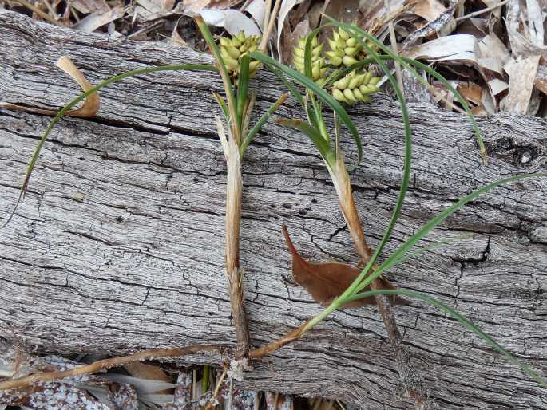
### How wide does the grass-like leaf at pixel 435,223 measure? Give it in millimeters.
3 mm.

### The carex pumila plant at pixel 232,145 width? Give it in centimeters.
11.5 cm.

